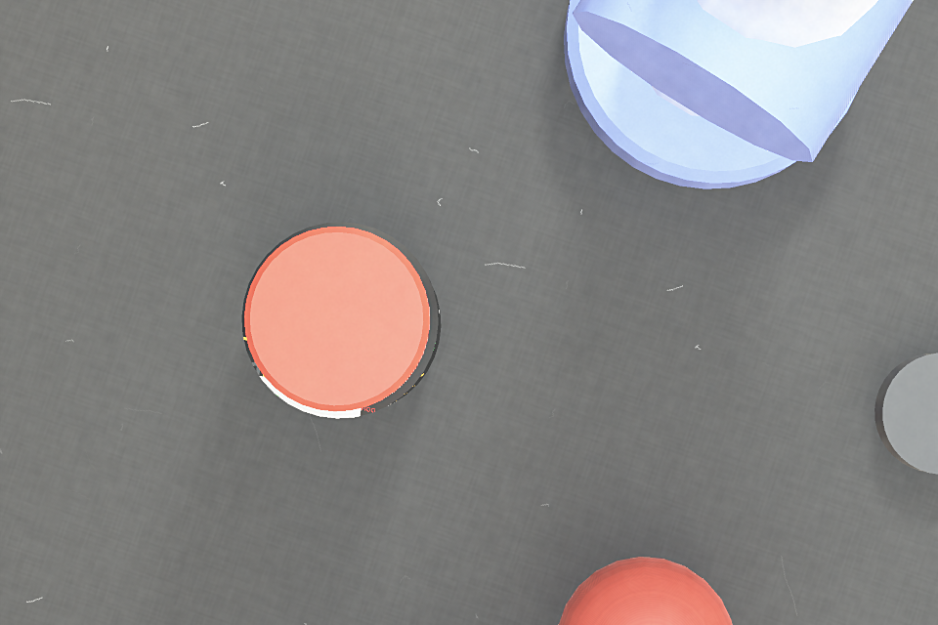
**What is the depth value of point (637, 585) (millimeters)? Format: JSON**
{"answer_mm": 809}

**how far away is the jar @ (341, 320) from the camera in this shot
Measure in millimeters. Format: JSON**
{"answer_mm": 761}

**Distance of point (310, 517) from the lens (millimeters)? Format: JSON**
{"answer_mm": 859}

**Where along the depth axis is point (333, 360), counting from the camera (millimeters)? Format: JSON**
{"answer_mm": 761}

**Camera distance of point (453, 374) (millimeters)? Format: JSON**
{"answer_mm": 861}

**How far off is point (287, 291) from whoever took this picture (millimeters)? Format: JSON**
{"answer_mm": 762}

